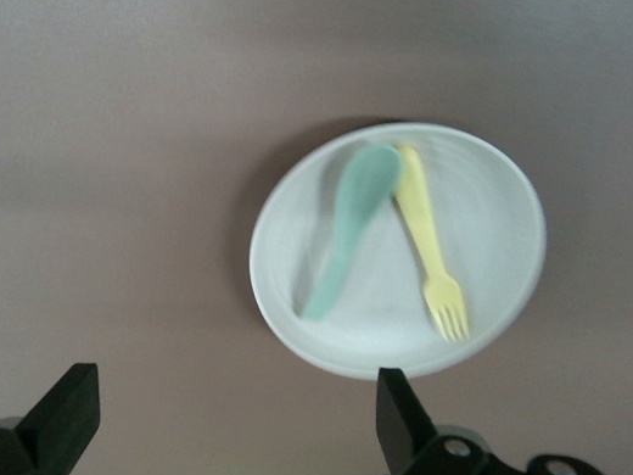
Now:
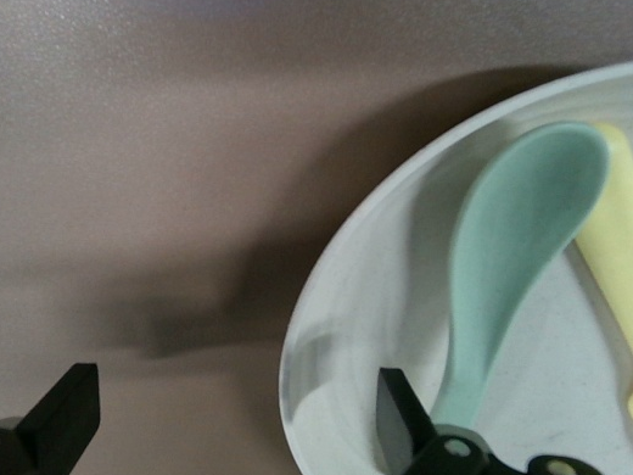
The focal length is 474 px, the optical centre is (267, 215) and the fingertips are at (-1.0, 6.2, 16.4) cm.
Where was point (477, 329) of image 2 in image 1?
[346, 235]
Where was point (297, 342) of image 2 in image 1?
[263, 228]
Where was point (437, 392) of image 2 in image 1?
[325, 267]
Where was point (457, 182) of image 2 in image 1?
[344, 162]
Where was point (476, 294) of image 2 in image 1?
[346, 217]
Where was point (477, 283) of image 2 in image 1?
[347, 212]
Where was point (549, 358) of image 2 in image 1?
[385, 261]
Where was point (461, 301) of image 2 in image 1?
[339, 221]
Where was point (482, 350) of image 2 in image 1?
[348, 247]
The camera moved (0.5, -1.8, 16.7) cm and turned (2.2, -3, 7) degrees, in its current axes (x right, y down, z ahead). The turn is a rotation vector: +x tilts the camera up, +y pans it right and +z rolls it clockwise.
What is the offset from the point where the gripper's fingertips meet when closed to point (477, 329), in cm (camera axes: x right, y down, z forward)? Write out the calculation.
In image 1: (346, 235)
Lens distortion: small
Without the rotation = (346, 235) rotated by (-2.2, 3, -7) degrees = (375, 242)
Shift in x = 375 - 477 = -102 px
Pixels from centre = 375 - 267 = 108 px
Depth = (focal length * move right - pixels from centre * move ahead) / shift = (474 * 0.5 - 108 * 16.7) / (-102) = (237 - 1803.6) / (-102) = -1566.6 / (-102) = 15.4 cm
Right of the camera = (x - centre x) * depth / focal length = (477 - 267) * 15.4 / 474 = 6.8 cm
Down from the camera = (y - centre y) * depth / focal length = (329 - 215) * 15.4 / 474 = 3.7 cm
From the fingertips = (right, down, depth) - fingertips = (6.8, 3.7, 15.4) - (-1.0, 6.2, 16.4) = (7.8, -2.5, -1.0) cm
Between the fingers? no
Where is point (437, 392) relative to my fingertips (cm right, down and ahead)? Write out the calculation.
In image 1: (325, 267)
Lens distortion: small
Without the rotation = (325, 267) rotated by (-2.2, 3, -7) degrees = (358, 277)
Shift in y = 277 - 392 = -115 px
Pixels from centre = 277 - 215 = 62 px
Depth = (focal length * move down - pixels from centre * move ahead) / shift = (474 * (-1.8) - 62 * 16.7) / (-115) = (-853.2 - 1035.4) / (-115) = -1888.6 / (-115) = 16.4 cm
Right of the camera = (x - centre x) * depth / focal length = (437 - 267) * 16.4 / 474 = 5.9 cm
Down from the camera = (y - centre y) * depth / focal length = (392 - 215) * 16.4 / 474 = 6.1 cm
From the fingertips = (right, down, depth) - fingertips = (5.9, 6.1, 16.4) - (-1.0, 6.2, 16.4) = (6.9, -0.1, 0.0) cm
Between the fingers? no
